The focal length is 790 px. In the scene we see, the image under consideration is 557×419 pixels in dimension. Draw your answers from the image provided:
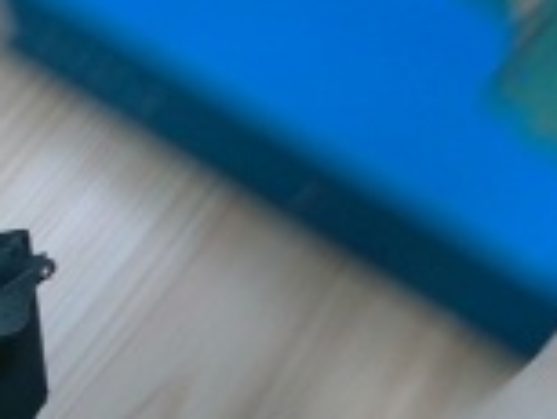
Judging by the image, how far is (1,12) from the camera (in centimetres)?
16.3

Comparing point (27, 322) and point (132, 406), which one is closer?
point (27, 322)

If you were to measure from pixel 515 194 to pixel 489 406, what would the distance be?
0.125 ft

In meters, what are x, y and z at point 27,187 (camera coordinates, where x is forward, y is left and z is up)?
(0.158, 0.050, 0.004)

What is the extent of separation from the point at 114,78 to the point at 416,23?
0.186 feet

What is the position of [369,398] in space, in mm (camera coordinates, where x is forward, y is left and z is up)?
(135, -16, -33)

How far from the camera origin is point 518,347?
136 millimetres

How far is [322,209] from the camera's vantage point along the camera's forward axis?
142 mm

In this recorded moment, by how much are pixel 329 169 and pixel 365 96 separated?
0.014 meters

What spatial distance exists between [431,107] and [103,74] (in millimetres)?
63

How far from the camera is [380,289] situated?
0.483 ft

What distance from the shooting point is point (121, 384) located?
13.5 centimetres

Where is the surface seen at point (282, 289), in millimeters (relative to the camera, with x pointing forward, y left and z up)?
(147, -1, -15)

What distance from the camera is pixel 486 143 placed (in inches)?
5.10

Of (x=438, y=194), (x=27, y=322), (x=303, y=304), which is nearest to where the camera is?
(x=27, y=322)

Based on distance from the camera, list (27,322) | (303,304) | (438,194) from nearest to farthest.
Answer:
(27,322), (438,194), (303,304)

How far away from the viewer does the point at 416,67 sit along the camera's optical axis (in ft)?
0.453

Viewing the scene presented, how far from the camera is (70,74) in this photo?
163mm

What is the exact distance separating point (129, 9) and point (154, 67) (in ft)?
0.040

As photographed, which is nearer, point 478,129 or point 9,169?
point 478,129

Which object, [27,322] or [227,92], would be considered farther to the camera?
[227,92]

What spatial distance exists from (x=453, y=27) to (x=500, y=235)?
1.65 inches

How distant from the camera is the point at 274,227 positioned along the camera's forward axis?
15.4cm
